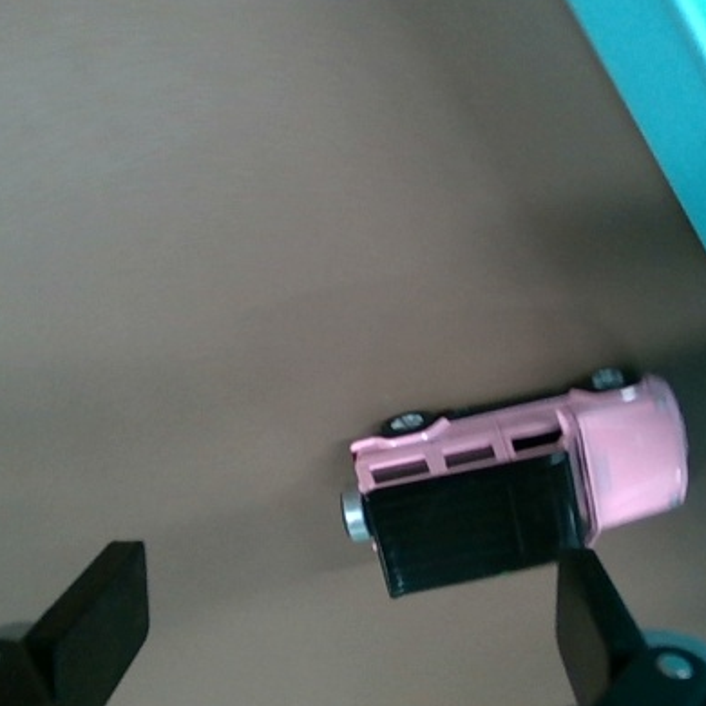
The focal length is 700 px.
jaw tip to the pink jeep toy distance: 8 cm
